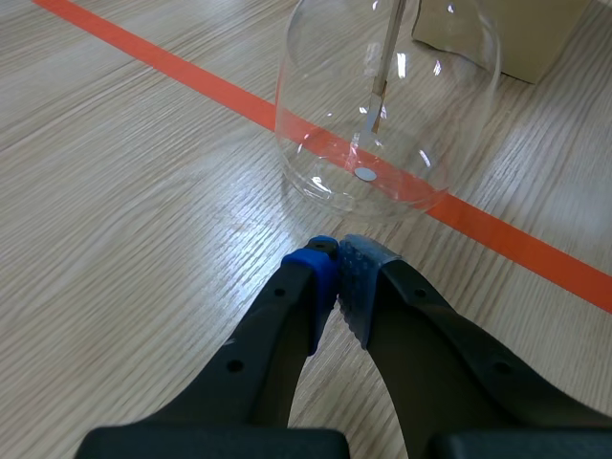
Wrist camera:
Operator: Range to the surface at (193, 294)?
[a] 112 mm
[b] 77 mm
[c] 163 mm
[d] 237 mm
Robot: c
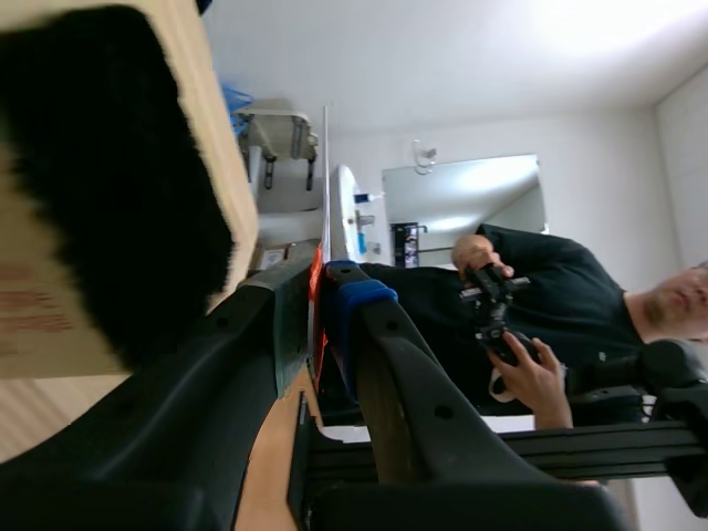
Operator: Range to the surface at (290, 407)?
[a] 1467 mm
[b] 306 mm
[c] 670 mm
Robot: c
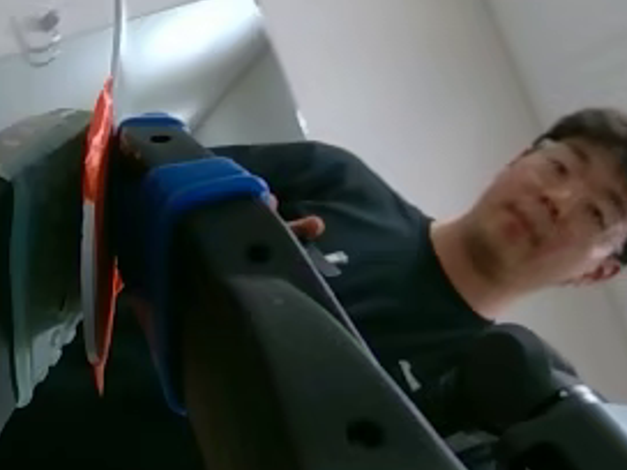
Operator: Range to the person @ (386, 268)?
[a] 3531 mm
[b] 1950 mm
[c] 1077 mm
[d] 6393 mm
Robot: c
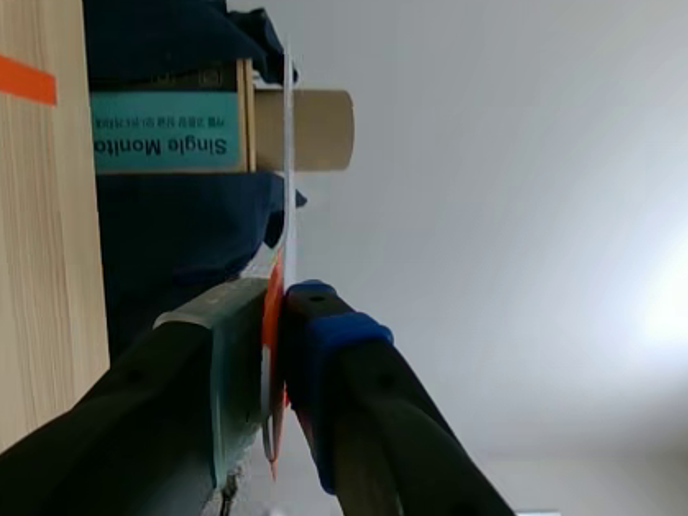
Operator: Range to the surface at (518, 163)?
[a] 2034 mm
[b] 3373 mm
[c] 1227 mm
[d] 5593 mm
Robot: c
